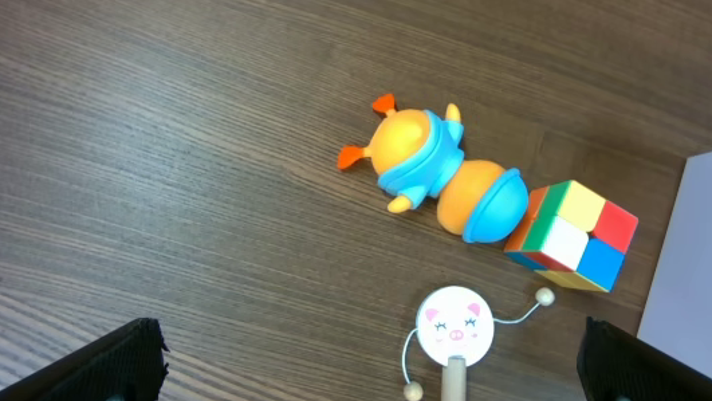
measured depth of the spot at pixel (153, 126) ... 11 in.
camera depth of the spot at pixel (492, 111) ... 12 in.
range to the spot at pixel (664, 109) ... 13 in.
